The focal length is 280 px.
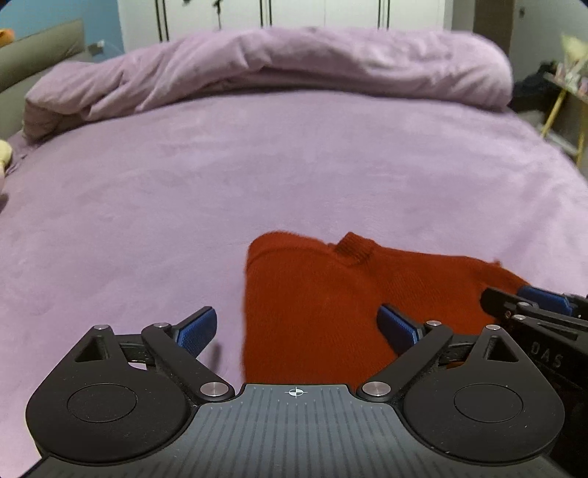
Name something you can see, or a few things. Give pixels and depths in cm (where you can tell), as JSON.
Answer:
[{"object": "grey headboard", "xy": [37, 55]}, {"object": "rolled lilac duvet", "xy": [294, 66], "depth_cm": 54.4}, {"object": "red knitted garment", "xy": [312, 301]}, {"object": "bed", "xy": [257, 176], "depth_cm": 31.2}]

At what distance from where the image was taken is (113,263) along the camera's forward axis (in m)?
0.225

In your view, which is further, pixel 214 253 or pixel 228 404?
pixel 214 253

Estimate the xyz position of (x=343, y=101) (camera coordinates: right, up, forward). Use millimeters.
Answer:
(98, 295, 509)

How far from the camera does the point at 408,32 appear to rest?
1.989 ft

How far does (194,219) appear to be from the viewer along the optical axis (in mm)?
263

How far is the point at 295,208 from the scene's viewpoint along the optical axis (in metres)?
0.266

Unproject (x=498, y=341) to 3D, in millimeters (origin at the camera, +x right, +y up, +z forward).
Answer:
(72, -34, 74)

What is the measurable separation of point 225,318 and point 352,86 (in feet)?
1.946

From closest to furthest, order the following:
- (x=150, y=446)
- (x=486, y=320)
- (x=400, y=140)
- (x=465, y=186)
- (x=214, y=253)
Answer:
(x=150, y=446) < (x=486, y=320) < (x=214, y=253) < (x=465, y=186) < (x=400, y=140)

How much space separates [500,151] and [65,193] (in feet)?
2.424

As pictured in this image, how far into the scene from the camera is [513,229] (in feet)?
0.760

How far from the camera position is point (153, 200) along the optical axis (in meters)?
0.291

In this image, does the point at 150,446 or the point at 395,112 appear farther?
the point at 395,112

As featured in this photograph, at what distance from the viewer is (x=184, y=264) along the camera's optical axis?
0.727 ft

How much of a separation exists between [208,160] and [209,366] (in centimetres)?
27.7

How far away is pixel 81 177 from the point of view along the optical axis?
0.362 m

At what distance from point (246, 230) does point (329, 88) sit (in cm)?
51.0
